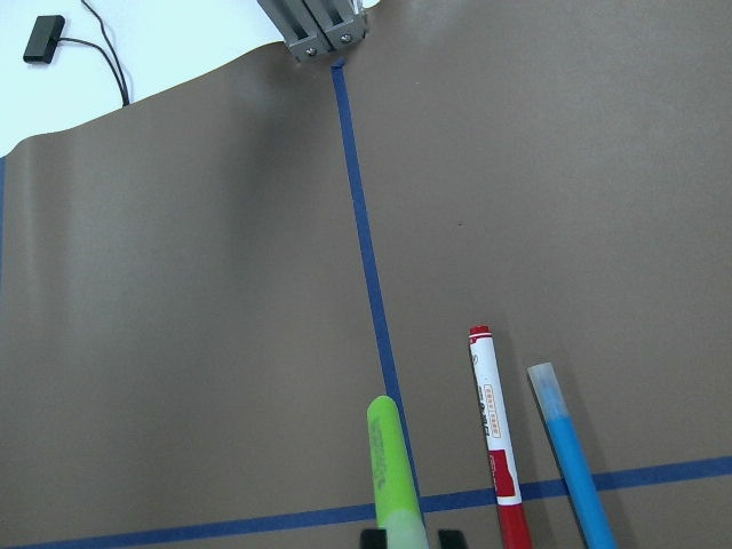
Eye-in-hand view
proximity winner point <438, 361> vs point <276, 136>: point <438, 361>
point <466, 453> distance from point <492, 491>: 28 millimeters
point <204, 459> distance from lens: 418 millimeters
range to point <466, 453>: 354 millimeters
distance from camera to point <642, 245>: 347 millimeters
